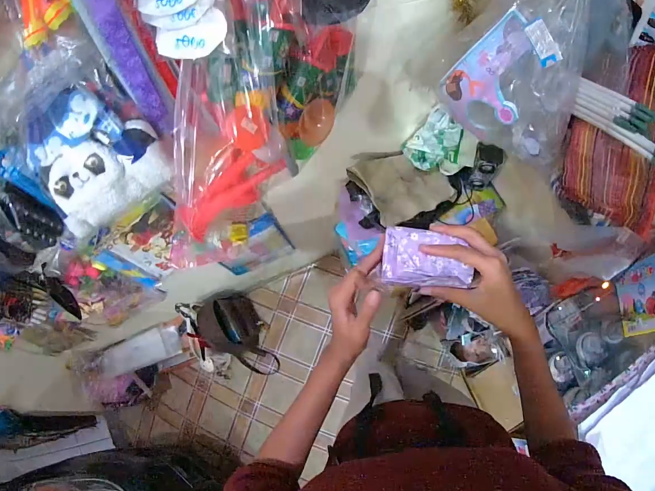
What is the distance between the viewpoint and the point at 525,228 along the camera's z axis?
837mm

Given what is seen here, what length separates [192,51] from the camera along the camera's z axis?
0.326 meters

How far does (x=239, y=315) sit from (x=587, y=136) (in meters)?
1.338

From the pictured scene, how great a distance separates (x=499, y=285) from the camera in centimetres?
33.0

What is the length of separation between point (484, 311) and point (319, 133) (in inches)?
14.52

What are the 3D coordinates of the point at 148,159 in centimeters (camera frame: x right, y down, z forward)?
(-25.5, -12.0, 43.4)

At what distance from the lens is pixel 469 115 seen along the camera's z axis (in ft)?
1.662

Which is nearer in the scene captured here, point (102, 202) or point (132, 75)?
point (132, 75)

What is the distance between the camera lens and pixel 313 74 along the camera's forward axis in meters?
0.440

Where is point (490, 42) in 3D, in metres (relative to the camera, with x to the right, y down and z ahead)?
(0.225, -0.293, 0.393)

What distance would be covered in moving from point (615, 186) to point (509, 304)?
0.826 feet

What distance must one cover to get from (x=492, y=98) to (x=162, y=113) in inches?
18.74

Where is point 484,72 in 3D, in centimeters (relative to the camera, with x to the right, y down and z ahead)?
(22.4, -25.8, 42.9)

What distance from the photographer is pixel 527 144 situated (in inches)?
18.11

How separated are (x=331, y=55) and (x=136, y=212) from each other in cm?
52.2

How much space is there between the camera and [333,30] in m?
0.393

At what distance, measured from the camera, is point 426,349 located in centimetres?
134.7

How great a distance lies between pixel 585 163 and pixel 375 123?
53.1cm

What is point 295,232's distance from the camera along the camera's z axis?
1306mm
